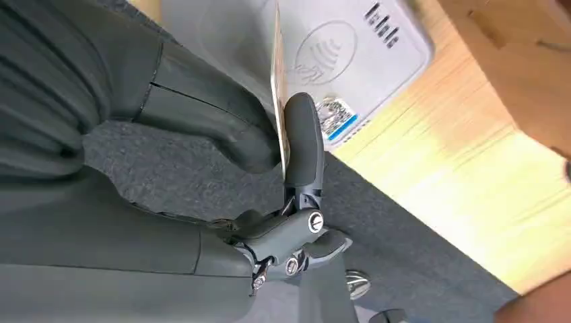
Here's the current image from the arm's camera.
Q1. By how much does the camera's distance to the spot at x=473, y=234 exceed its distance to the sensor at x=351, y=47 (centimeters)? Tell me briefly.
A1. It's 15.5 centimetres deeper.

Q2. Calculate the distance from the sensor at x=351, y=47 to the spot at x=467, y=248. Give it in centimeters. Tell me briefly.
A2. 28.5 centimetres

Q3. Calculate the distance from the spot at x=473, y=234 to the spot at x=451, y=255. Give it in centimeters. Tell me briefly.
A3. Just about 170.4 centimetres.

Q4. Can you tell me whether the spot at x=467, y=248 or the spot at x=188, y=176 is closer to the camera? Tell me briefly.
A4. The spot at x=467, y=248 is closer to the camera.

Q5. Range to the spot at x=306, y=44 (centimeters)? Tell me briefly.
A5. Its depth is about 14.8 centimetres.

